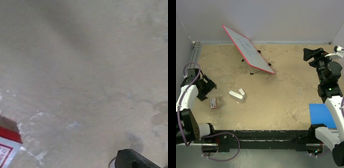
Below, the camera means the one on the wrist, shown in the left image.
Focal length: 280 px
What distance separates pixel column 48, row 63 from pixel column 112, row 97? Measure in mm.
62
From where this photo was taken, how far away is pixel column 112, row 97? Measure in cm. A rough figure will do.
23
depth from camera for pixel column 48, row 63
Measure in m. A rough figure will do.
0.19
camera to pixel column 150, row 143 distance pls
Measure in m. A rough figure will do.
0.26
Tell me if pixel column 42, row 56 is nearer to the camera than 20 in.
Yep.
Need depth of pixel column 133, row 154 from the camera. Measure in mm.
135
